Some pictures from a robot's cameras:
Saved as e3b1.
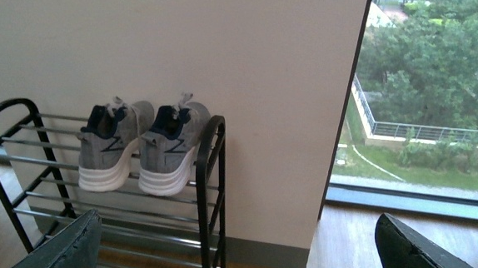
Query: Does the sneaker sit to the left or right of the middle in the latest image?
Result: left
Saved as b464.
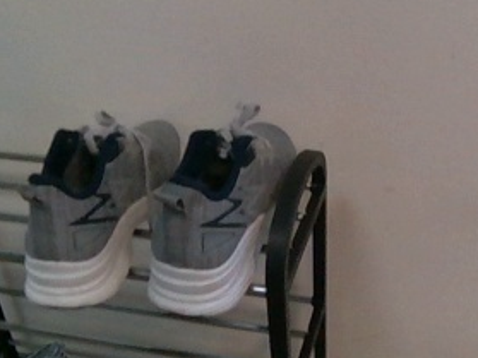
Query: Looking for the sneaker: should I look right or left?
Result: left
